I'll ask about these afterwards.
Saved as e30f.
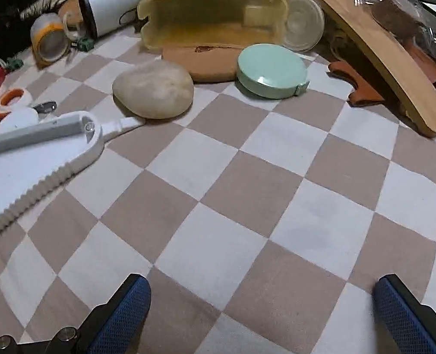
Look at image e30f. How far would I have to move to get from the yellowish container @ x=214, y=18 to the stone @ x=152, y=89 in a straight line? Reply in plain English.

4.4in

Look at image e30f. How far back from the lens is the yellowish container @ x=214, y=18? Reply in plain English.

It's 8.6in away.

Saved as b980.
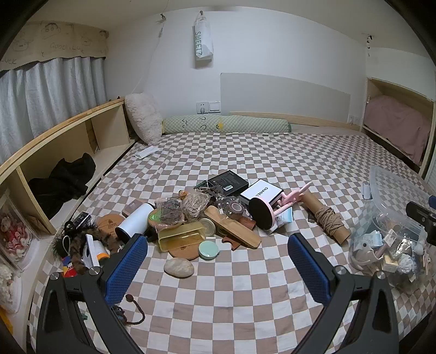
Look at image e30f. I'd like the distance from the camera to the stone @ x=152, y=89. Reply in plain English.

Roughly 6.4in from the viewpoint.

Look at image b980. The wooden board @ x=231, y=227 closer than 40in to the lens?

Yes.

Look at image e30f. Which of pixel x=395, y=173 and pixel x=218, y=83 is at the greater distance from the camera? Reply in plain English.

I think pixel x=218, y=83.

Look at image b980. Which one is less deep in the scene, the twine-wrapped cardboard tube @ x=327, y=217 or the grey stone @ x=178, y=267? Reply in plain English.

Should be the grey stone.

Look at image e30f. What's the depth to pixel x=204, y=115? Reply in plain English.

About 6.7in from the camera.

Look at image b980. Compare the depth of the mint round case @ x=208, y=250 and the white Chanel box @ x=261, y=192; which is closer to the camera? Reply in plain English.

Looks like the mint round case.

